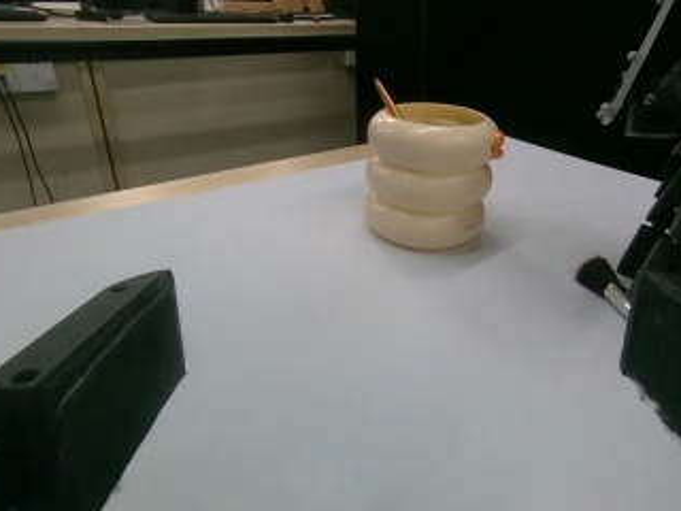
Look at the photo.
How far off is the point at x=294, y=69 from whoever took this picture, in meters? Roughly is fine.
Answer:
1.75
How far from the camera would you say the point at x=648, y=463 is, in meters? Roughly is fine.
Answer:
0.20
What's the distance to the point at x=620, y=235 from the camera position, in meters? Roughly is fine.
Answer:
0.41
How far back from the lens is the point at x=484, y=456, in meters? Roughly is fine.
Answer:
0.21
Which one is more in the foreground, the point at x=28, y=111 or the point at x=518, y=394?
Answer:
point at x=518, y=394
